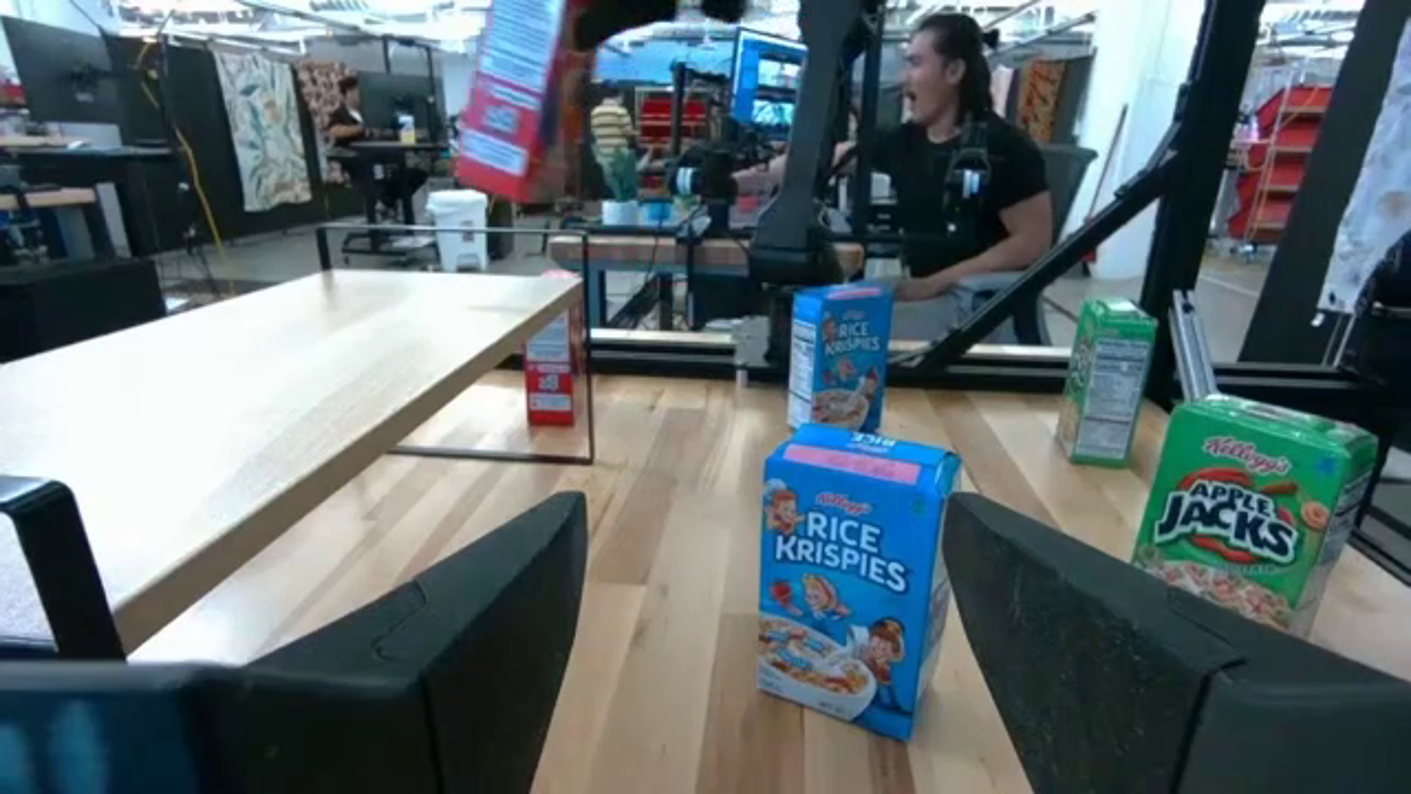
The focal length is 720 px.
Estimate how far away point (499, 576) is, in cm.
7.5
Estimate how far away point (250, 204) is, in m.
4.577
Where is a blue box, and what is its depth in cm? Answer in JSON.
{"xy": [854, 583], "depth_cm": 29.4}
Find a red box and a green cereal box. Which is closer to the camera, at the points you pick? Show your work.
Red box: at (521, 117), depth ≈ 38.5 cm
Green cereal box: at (1266, 466), depth ≈ 33.0 cm
Comparison: 33.0 < 38.5
Answer: green cereal box
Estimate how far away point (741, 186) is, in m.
1.819
